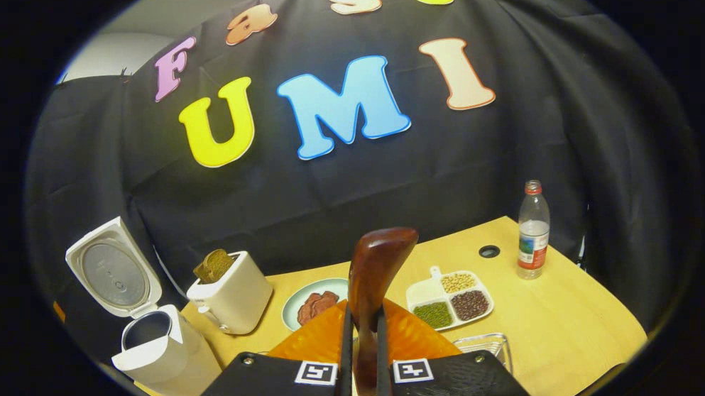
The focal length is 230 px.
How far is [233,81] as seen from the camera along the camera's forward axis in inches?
23.84

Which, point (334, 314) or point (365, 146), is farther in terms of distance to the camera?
point (365, 146)

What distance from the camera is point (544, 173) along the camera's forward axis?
21.52 inches

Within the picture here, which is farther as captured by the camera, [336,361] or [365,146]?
[365,146]

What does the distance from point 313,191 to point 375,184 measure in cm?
19.1

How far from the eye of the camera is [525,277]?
1.125ft

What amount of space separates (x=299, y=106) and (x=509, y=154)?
704mm

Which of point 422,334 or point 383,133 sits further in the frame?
point 383,133

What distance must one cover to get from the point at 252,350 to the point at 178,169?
0.739 meters

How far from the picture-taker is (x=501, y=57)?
0.513 meters

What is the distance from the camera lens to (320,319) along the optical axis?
0.109m

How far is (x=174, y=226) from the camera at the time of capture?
2.424 feet

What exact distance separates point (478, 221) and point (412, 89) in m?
0.541

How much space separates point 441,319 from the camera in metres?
0.340

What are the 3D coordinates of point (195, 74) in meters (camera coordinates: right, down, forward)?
(-0.611, -0.544, 0.597)

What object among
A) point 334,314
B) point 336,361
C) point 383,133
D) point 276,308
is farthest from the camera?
point 383,133

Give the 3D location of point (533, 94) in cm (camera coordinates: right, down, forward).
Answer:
(58.0, -39.1, 49.0)

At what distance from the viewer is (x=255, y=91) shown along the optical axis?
62.4 centimetres

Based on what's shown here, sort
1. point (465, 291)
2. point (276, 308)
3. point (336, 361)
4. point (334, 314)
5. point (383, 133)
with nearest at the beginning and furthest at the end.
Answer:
point (336, 361) → point (334, 314) → point (465, 291) → point (276, 308) → point (383, 133)

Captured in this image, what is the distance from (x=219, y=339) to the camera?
0.415m

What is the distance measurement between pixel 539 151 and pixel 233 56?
1.116 meters

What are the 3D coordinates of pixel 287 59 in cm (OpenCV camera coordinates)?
(-21.6, -51.7, 59.8)

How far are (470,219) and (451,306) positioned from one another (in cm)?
42.6
